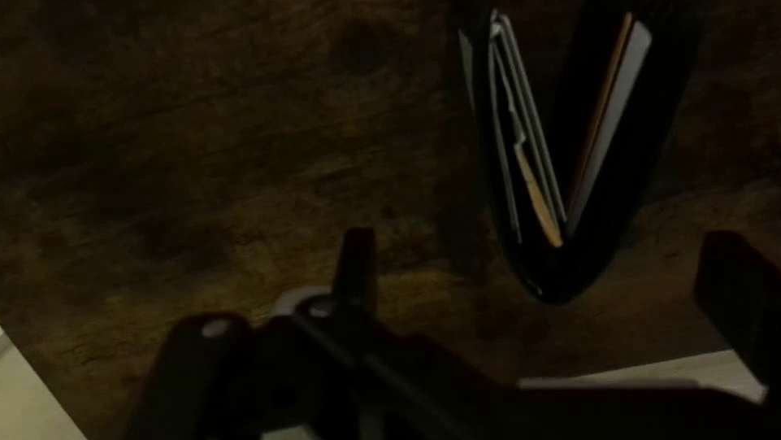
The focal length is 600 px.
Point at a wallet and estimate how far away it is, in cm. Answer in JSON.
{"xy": [561, 275], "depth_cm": 22.6}
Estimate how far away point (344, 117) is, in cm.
29.5
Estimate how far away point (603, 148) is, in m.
0.220
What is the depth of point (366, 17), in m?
0.272
